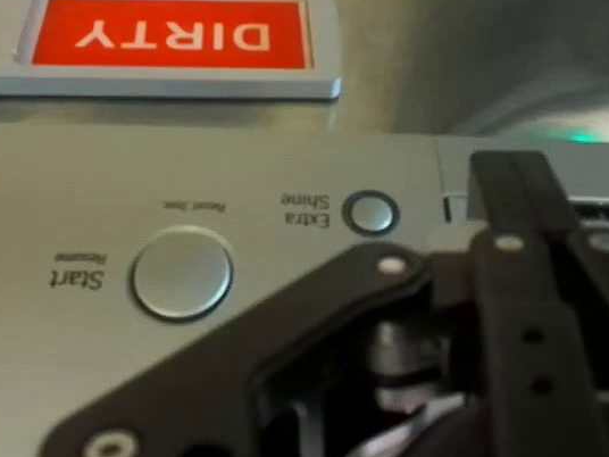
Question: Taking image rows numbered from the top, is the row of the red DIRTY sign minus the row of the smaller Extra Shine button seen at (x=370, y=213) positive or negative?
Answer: Negative

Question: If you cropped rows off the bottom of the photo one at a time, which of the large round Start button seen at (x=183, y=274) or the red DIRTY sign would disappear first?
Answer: The large round Start button

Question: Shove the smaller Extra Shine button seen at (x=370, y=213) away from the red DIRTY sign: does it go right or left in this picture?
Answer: Right

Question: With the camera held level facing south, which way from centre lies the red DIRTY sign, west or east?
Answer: East

